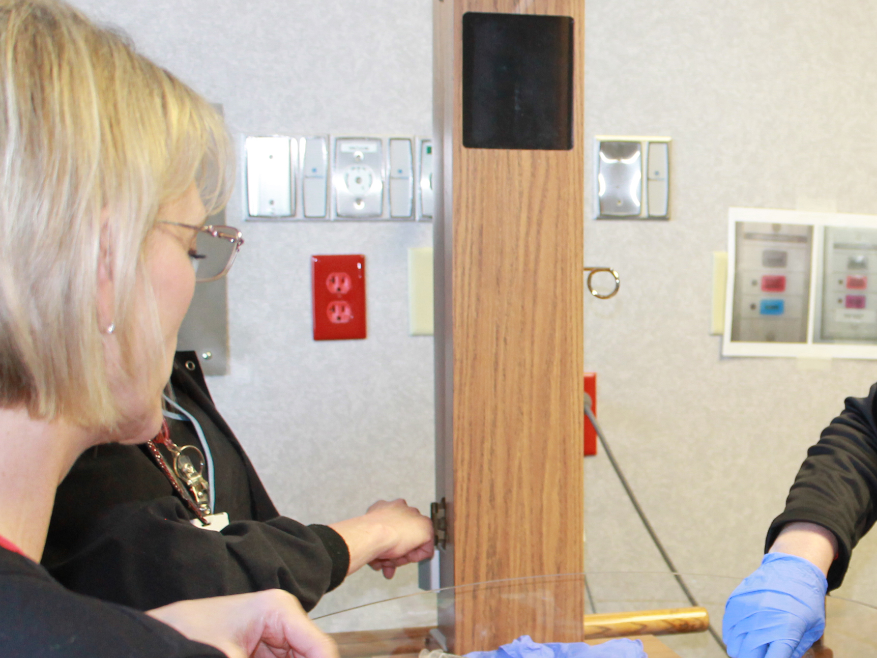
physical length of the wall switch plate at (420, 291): 0.11 m
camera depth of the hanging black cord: 2.43 m
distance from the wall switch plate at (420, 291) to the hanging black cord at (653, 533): 0.46 m
